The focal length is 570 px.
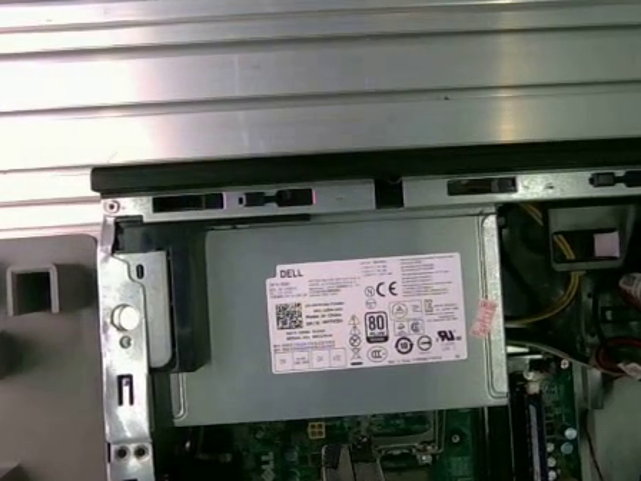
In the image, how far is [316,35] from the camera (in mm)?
389

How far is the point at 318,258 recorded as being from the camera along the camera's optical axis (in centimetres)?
22.2

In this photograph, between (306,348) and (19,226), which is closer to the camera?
(306,348)

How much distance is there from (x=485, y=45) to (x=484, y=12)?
23 mm

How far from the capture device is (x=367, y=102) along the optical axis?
388 mm

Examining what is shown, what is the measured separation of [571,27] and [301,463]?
347mm

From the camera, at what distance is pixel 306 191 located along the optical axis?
0.214 metres

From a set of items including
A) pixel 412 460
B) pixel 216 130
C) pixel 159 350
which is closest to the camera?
pixel 159 350

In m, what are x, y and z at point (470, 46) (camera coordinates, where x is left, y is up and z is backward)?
(-0.103, 0.134, -0.391)

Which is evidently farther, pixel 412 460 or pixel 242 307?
pixel 412 460

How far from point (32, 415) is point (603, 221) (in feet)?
1.168

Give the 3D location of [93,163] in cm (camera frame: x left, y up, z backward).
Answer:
(15.3, 5.2, -38.1)

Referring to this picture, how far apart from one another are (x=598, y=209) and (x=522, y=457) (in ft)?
0.637

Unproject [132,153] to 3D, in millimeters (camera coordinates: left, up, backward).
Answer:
(127, 59, -381)

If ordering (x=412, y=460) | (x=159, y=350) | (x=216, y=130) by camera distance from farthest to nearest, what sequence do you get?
(x=216, y=130) → (x=412, y=460) → (x=159, y=350)

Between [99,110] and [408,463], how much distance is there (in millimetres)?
309

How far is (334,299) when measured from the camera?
0.222 m

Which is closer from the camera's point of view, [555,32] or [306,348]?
[306,348]

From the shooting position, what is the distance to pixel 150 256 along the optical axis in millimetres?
209

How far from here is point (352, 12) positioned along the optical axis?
1.280ft

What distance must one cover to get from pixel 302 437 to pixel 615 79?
0.323 meters

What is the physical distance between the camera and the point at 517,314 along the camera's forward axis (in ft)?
1.233

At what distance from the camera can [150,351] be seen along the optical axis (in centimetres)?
20.8
